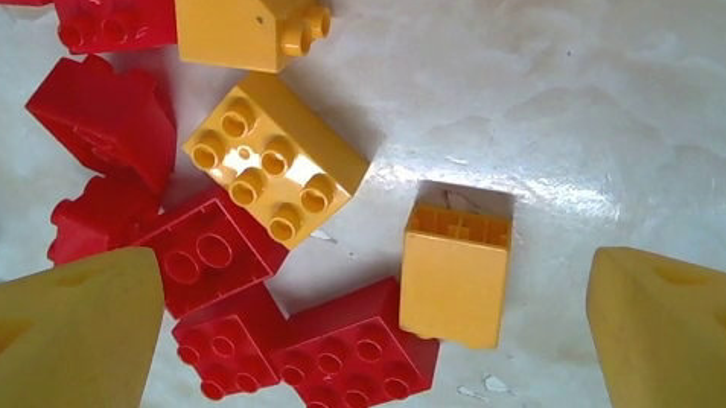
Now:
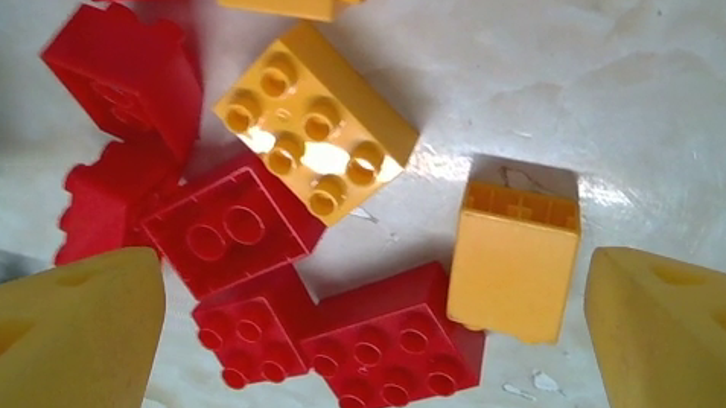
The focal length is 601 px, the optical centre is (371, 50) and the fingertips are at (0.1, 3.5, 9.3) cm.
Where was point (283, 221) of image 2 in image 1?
[249, 246]
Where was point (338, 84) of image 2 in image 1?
[291, 124]
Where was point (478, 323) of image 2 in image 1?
[428, 332]
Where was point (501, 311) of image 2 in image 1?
[447, 321]
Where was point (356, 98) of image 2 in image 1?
[309, 135]
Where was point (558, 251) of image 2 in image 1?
[492, 266]
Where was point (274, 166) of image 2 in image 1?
[238, 197]
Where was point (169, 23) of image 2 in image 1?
[141, 72]
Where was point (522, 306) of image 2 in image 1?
[465, 316]
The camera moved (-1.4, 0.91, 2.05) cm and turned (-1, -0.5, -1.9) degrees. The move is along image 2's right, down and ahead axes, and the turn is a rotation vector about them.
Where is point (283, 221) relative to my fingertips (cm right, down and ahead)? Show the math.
Match in image 1: (249, 246)
Lens distortion: small
With the camera's turn undone = (249, 246) rotated by (1, 0.5, 1.9) degrees = (249, 230)
Disparity in x = 249 - 283 = -34 px
Pixels from centre = 249 - 371 = -122 px
Depth = (focal length * move right - pixels from centre * move ahead) / disparity = (601 * (-1.4) - (-122) * 2.05) / (-34) = (-841.4 - (-250.1)) / (-34) = -591.3 / (-34) = 17.4 cm
Right of the camera = (x - centre x) * depth / focal length = (283 - 371) * 17.4 / 601 = -2.5 cm
Down from the camera = (y - centre y) * depth / focal length = (221 - 50) * 17.4 / 601 = 5.0 cm
Offset = (right, down, depth) - fingertips = (-2.5, 5.0, 17.4) - (0.1, 3.5, 9.3) = (-2.6, 1.5, 8.1) cm
Would the fingertips close on that exact spot? no
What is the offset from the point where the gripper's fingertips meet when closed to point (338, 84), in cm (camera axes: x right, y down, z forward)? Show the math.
Match in image 1: (291, 124)
Lens distortion: small
With the camera's turn undone = (291, 124) rotated by (1, 0.5, 1.9) degrees = (294, 111)
Disparity in x = 294 - 338 = -44 px
Pixels from centre = 294 - 371 = -77 px
Depth = (focal length * move right - pixels from centre * move ahead) / disparity = (601 * (-1.4) - (-77) * 2.05) / (-44) = (-841.4 - (-157.85)) / (-44) = -683.55 / (-44) = 15.5 cm
Right of the camera = (x - centre x) * depth / focal length = (338 - 371) * 15.5 / 601 = -0.9 cm
Down from the camera = (y - centre y) * depth / focal length = (84 - 50) * 15.5 / 601 = 0.9 cm
Offset = (right, down, depth) - fingertips = (-0.9, 0.9, 15.5) - (0.1, 3.5, 9.3) = (-1.0, -2.6, 6.2) cm
Would the fingertips close on that exact spot? no
